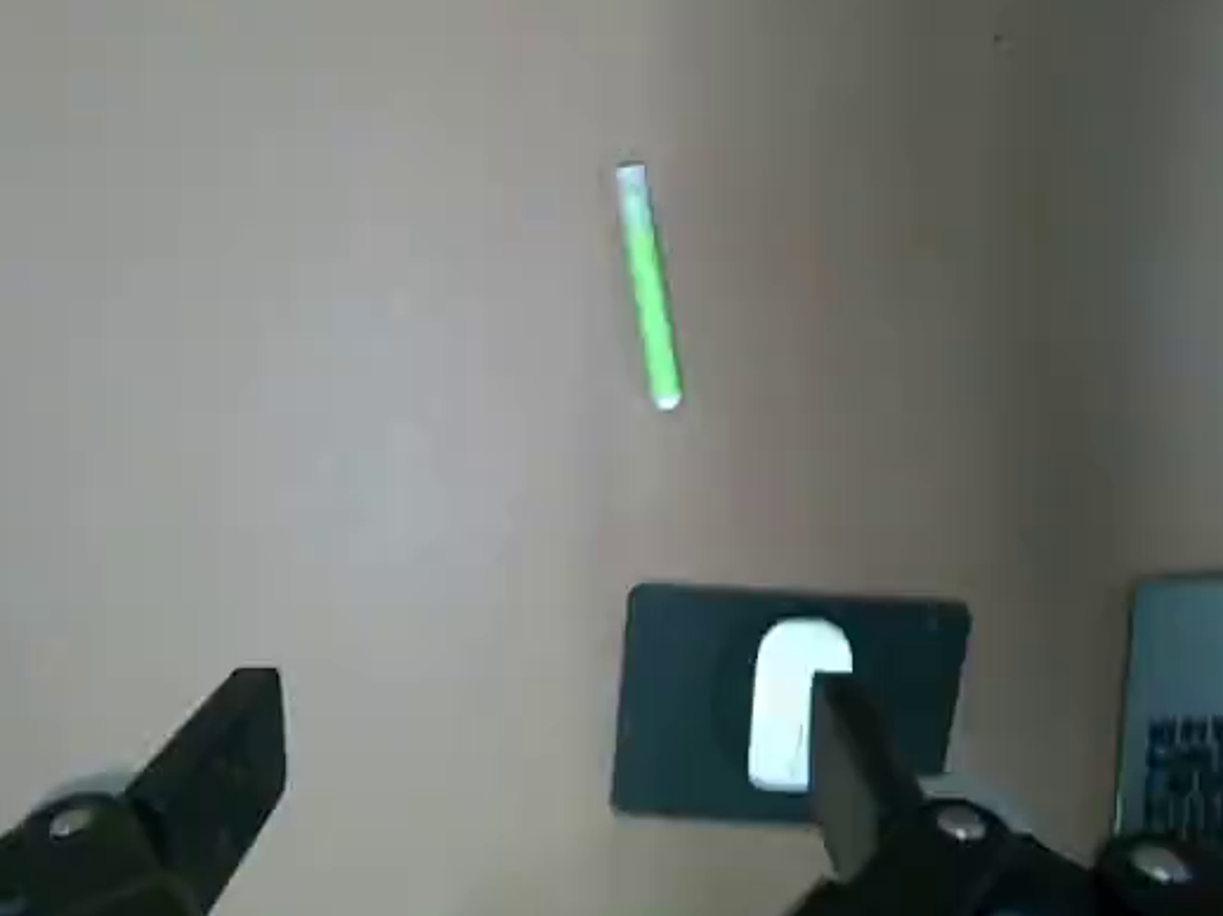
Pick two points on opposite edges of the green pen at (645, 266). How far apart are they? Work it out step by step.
Actual span ≈ 13.6 cm
Edges: (630, 163), (667, 410)
Apparent span = √((667 - 630)² + (410 - 163)²) = 250 px
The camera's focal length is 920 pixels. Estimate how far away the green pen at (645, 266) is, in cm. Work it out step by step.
Distance = focal length × actual span / apparent span = 920 × 13.6 / 250 = 50.0 cm
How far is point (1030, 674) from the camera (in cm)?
55.8
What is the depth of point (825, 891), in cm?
7.8
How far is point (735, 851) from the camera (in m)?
0.587
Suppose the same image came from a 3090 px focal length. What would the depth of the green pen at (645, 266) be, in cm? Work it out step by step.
Distance = focal length × actual span / apparent span = 3090 × 13.6 / 250 = 168.1 cm
